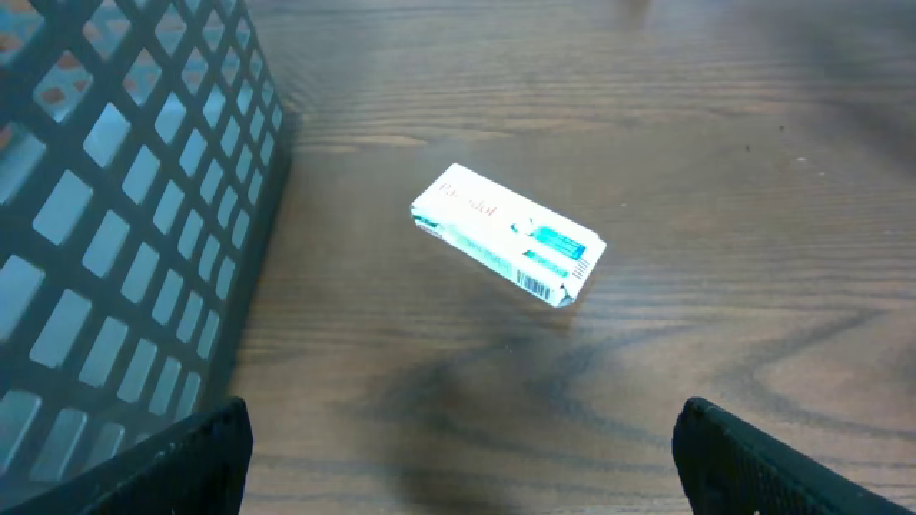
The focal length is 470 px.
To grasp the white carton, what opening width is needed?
2.1 in.
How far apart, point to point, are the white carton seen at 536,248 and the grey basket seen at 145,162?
8.4 in.
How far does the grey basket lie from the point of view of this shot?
8.0 in.
